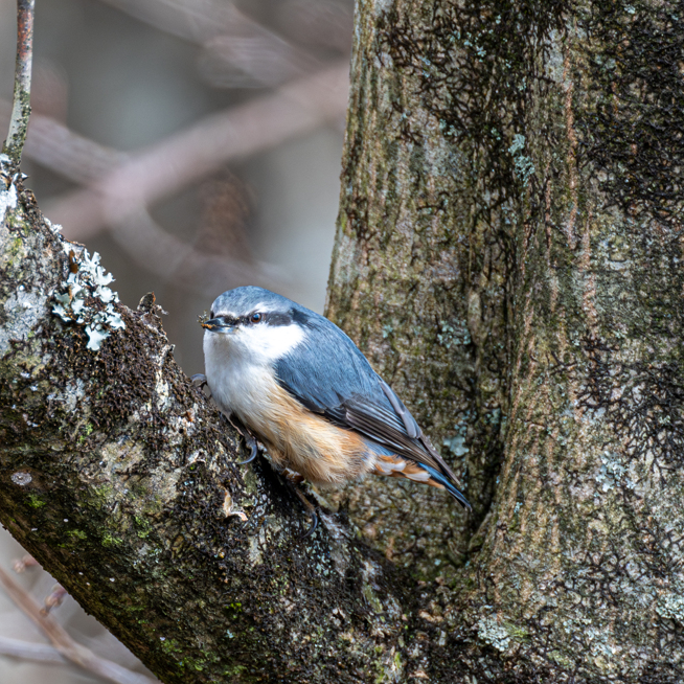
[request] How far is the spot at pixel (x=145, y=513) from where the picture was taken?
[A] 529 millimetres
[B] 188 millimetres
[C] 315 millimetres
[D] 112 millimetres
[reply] C
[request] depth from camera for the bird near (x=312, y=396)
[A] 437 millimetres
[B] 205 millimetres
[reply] A
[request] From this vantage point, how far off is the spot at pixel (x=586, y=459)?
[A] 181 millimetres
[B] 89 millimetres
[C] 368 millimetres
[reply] C
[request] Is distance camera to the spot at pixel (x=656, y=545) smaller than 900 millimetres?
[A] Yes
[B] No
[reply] A
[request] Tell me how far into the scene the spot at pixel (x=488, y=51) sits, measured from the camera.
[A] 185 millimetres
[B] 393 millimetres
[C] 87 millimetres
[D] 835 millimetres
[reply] B
